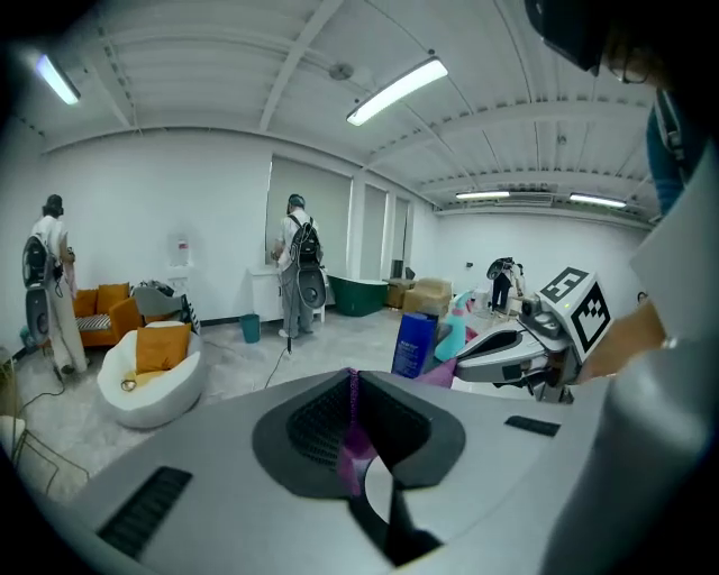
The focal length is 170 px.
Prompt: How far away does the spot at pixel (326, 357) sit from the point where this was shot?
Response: 1.71 m

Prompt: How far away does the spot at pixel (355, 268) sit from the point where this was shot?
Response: 3.49 m

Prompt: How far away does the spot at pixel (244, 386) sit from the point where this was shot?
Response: 1.15 m

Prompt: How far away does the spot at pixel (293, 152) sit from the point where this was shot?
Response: 2.26 m

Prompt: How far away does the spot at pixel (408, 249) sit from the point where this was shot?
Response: 4.55 m

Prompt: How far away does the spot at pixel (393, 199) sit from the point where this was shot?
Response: 3.79 m

